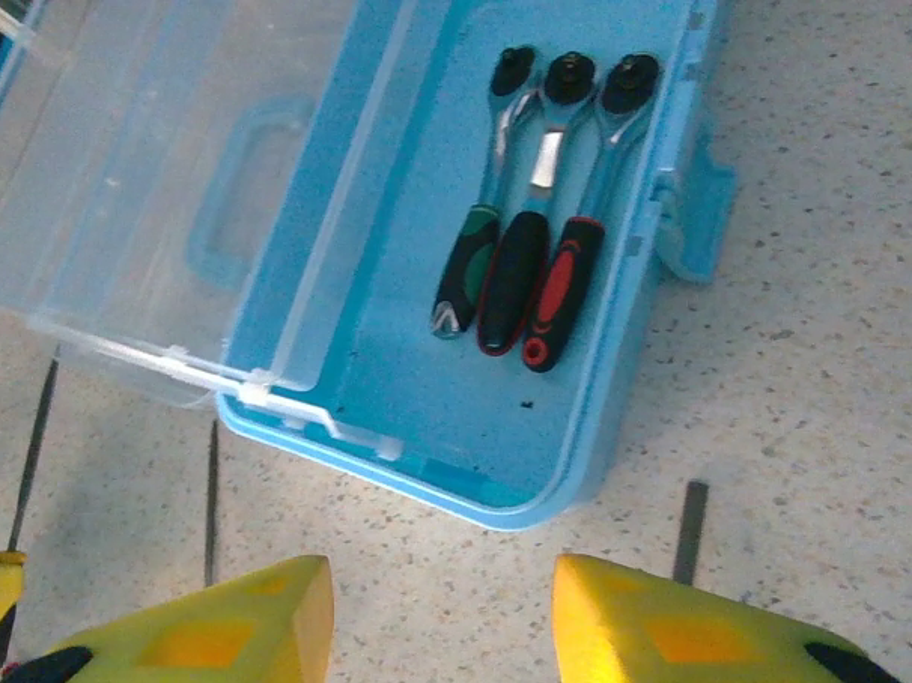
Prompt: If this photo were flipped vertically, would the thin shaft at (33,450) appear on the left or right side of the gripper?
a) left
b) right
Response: a

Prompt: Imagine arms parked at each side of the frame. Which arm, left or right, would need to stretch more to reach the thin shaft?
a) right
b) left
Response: a

